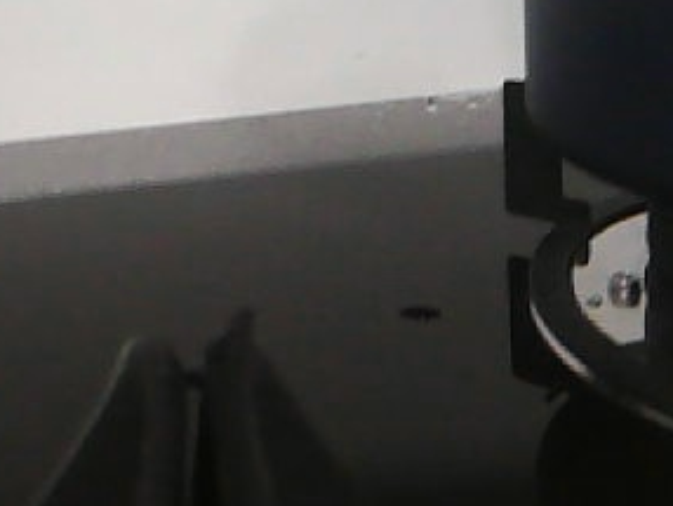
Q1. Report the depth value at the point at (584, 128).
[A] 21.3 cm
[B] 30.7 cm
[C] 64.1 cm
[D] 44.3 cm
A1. B

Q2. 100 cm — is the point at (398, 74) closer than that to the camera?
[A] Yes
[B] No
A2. A

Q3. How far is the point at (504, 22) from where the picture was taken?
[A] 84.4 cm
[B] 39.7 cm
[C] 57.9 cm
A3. C

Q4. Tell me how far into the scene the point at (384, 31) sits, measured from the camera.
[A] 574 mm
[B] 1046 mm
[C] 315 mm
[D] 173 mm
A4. A

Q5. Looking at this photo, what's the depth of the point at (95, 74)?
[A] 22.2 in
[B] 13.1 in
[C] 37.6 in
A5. A

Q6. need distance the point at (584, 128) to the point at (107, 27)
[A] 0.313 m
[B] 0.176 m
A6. A

